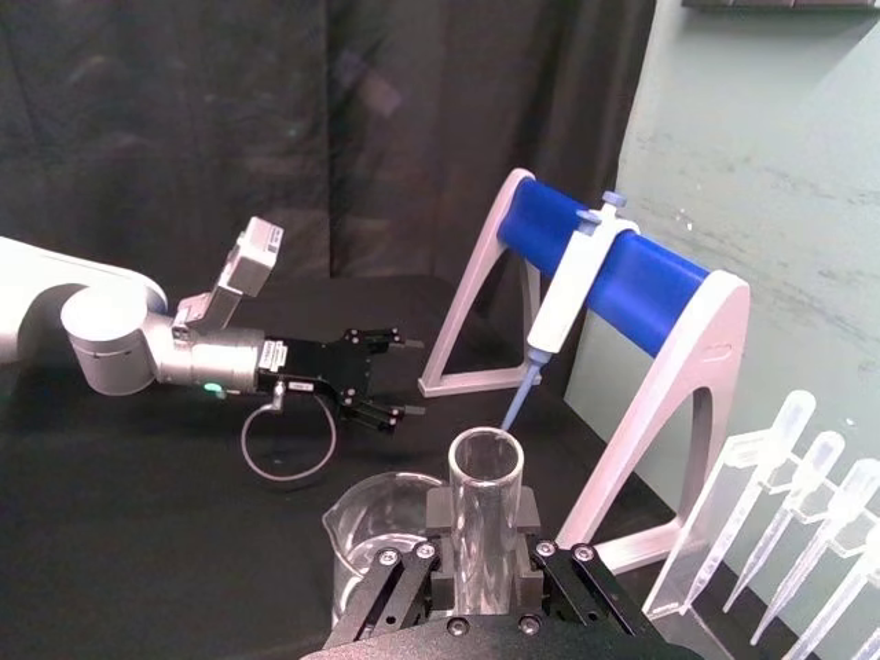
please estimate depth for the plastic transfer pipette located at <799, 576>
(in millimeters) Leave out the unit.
321
